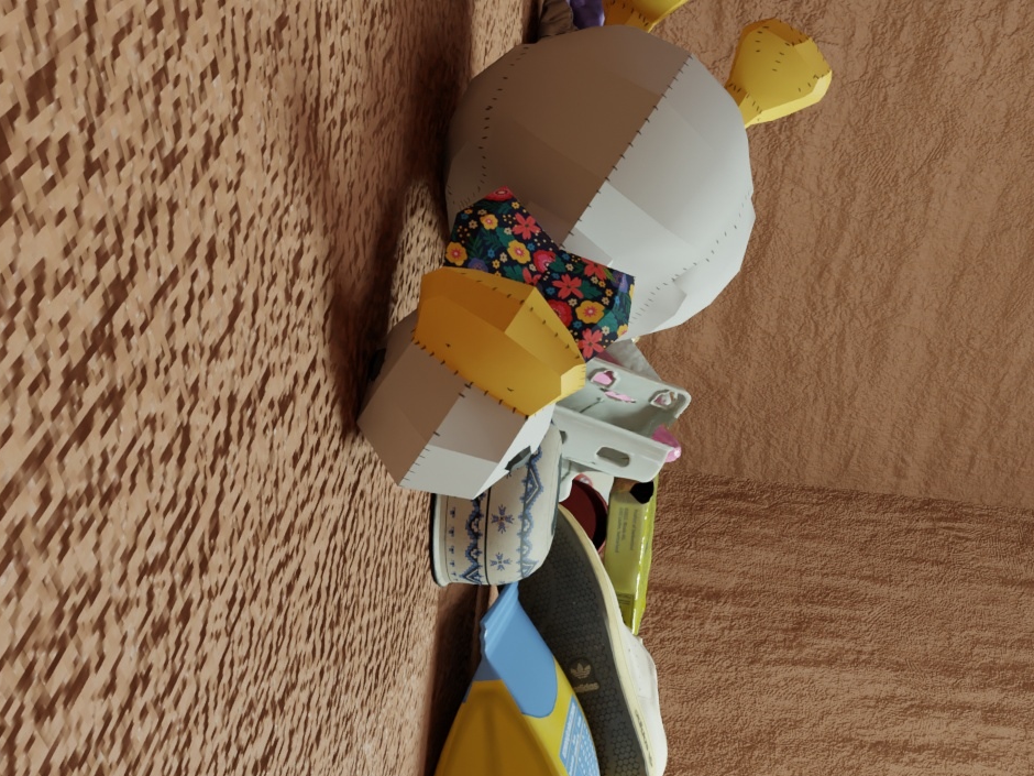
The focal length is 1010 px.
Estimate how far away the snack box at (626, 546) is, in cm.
90.8
